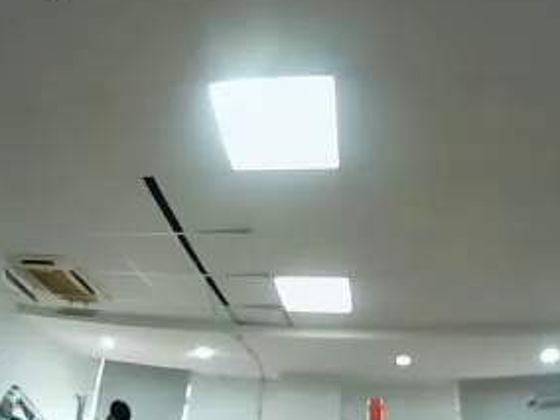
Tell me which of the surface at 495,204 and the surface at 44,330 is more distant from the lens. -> the surface at 44,330
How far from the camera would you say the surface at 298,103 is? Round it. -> 6 feet
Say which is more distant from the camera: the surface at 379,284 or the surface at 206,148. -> the surface at 379,284
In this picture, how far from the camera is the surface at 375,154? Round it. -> 7 feet
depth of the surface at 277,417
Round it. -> 15 feet
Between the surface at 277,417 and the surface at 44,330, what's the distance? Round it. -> 11 feet
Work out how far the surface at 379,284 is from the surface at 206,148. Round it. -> 6 feet
